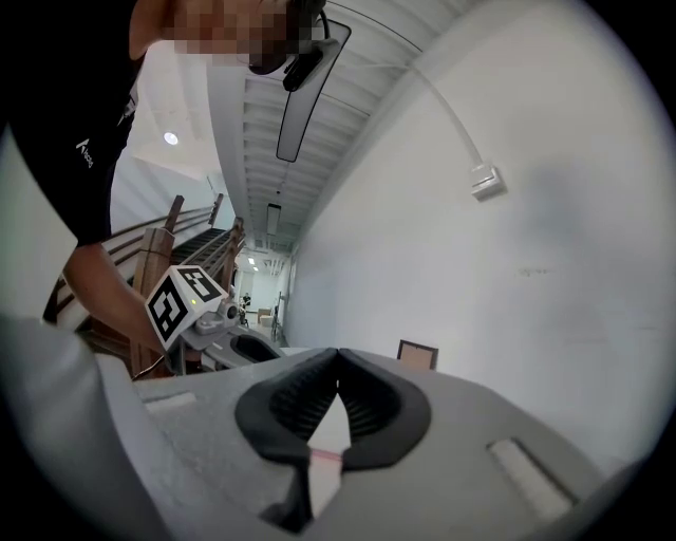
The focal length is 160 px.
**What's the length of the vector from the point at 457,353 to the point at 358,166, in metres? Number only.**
1.48

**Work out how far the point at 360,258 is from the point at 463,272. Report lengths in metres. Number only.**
0.65

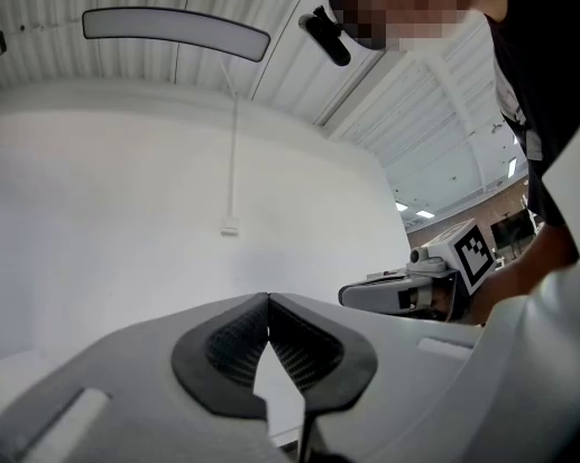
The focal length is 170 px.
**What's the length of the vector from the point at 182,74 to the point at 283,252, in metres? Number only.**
1.79

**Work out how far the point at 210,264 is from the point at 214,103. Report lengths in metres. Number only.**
1.38

